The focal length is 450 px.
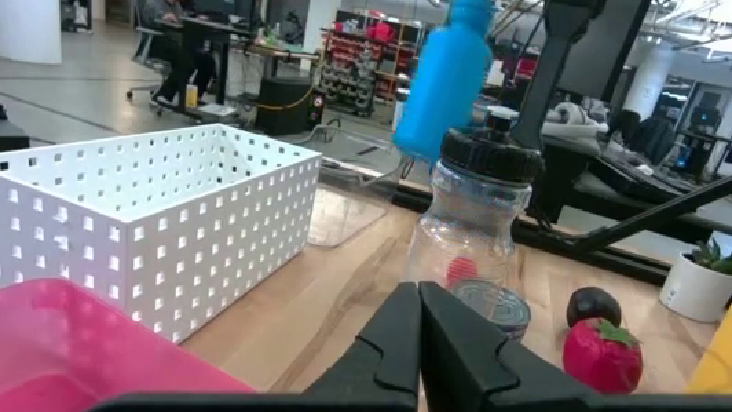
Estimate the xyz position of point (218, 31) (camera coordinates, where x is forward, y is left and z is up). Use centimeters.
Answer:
(396.2, 129.2, 152.5)

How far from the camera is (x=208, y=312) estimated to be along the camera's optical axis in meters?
0.374

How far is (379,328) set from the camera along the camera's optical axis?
0.078 metres

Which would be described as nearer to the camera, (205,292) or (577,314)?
(205,292)

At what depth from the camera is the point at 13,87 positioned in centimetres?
387.5

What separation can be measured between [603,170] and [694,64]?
437.8cm

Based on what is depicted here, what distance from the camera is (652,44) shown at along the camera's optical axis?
4410 millimetres

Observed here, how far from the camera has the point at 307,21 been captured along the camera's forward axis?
4.696 m

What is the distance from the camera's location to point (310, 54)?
15.093 ft

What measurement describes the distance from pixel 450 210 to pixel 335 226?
34.9cm

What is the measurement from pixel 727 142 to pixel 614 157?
4.179 meters

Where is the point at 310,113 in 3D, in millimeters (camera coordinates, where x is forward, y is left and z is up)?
(4925, 607, 1004)

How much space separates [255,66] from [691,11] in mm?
4558

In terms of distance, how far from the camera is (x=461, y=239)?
299 millimetres

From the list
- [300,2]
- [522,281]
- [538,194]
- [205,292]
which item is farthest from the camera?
[300,2]

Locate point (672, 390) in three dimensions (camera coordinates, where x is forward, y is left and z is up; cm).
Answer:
(42.1, -30.1, -18.1)

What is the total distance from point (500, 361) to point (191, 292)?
0.321m

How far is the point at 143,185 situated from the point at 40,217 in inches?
6.99

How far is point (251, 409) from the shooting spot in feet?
0.113

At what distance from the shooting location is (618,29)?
0.873 m

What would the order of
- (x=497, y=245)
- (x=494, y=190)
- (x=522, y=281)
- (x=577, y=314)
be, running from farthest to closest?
(x=522, y=281)
(x=577, y=314)
(x=497, y=245)
(x=494, y=190)

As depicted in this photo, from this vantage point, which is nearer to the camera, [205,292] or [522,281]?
[205,292]

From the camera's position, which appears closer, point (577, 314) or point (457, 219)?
point (457, 219)
